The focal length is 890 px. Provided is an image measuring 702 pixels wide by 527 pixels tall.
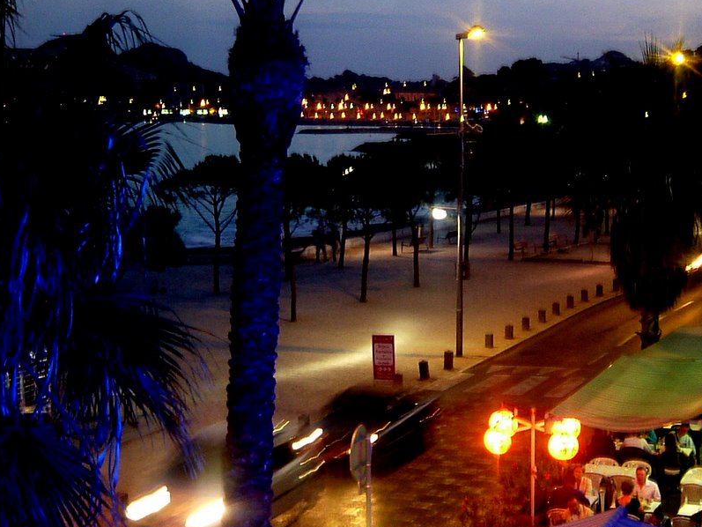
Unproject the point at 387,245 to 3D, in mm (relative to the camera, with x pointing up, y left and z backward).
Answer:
(1058, -2159, -52079)

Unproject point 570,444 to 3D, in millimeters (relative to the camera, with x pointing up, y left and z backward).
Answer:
(-2481, -3008, -12345)

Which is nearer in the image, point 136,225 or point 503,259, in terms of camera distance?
point 136,225

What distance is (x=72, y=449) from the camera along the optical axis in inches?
183

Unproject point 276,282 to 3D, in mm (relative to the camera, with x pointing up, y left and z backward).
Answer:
(-153, 607, -7232)

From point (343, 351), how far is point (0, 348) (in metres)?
21.9

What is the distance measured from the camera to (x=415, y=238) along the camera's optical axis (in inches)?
1445

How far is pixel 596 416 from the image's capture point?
38.5 ft

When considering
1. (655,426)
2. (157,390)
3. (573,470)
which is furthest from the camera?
(573,470)

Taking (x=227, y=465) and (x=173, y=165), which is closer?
(x=173, y=165)

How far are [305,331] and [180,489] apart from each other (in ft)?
53.6

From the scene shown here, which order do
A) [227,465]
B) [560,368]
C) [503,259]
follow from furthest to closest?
[503,259]
[560,368]
[227,465]

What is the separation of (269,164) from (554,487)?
828 cm

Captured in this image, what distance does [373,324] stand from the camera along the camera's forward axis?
30131 mm

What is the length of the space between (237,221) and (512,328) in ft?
68.0

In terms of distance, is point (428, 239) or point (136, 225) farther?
point (428, 239)

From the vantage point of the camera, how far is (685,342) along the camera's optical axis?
14303 millimetres

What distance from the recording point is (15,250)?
4.32 metres

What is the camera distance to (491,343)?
26.4 metres

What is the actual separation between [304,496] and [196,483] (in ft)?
7.38

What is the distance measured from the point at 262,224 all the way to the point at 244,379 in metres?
1.25

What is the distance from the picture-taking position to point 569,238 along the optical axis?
2153 inches

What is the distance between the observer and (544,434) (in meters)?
17.6
